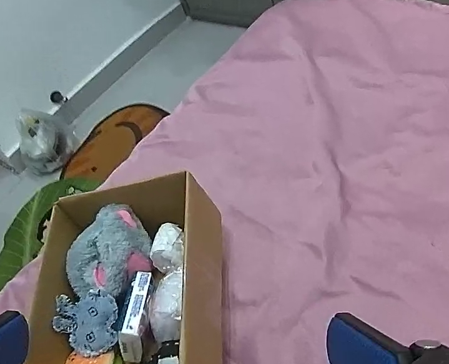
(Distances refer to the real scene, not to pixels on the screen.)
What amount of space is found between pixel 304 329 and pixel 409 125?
0.861 feet

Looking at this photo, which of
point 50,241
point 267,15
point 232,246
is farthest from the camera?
point 267,15

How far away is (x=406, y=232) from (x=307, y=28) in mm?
368

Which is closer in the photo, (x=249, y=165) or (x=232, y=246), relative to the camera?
(x=232, y=246)

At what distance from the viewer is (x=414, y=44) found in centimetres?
57.6

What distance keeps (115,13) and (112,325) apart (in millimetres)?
1400

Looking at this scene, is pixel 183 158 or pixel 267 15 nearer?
pixel 183 158

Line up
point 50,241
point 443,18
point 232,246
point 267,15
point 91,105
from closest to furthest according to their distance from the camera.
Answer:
1. point 50,241
2. point 232,246
3. point 443,18
4. point 267,15
5. point 91,105

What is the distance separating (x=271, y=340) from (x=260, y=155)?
224 millimetres

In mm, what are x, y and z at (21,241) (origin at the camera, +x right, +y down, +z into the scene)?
(-568, 166, 1220)

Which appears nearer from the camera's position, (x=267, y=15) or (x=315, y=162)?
(x=315, y=162)

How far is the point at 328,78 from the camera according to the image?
1.907 feet

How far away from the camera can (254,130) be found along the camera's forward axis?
571mm

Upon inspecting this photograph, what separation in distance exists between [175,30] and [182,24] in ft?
0.140

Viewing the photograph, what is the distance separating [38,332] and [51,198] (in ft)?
3.263

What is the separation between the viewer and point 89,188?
129.4 cm

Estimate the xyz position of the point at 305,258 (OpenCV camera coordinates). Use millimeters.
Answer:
(77, 72, 431)

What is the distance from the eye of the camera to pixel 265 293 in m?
0.425

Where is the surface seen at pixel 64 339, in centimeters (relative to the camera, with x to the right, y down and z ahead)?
(-15.0, 15.0, 40.7)

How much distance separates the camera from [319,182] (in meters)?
0.484

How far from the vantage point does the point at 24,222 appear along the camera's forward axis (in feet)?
4.168

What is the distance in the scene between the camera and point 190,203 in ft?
1.324

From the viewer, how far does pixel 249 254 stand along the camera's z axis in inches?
18.08
